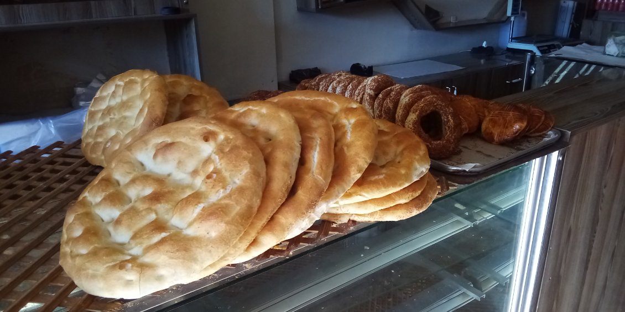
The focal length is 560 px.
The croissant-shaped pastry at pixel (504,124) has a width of 0.08m.
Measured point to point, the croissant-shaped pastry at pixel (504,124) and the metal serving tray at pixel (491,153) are 0.09m apart.
